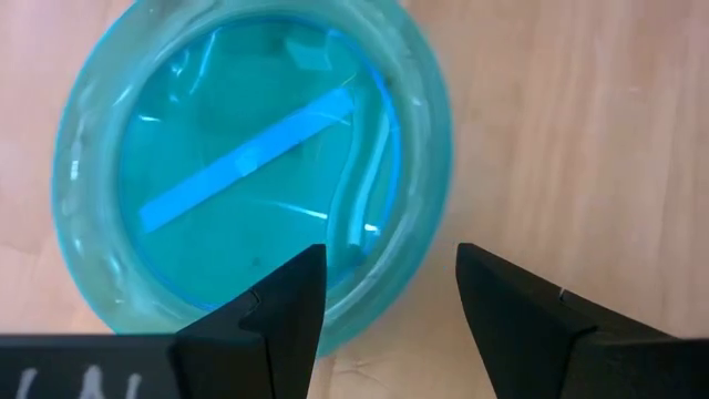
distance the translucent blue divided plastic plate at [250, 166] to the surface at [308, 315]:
7 centimetres
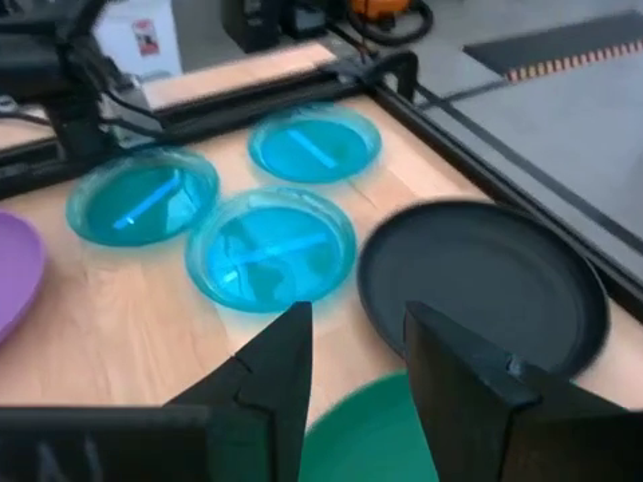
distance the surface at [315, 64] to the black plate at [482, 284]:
41 centimetres
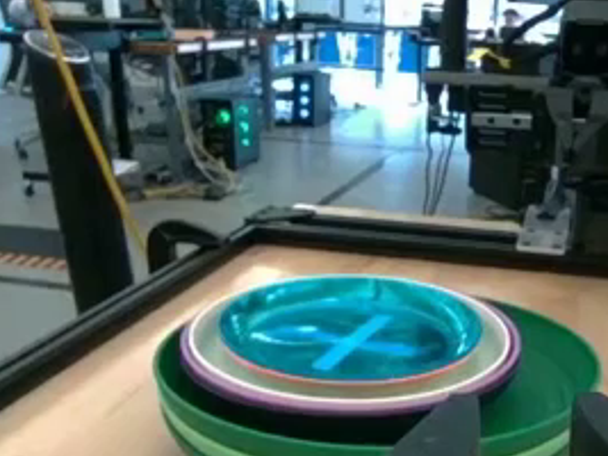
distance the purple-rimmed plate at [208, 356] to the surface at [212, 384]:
3 centimetres
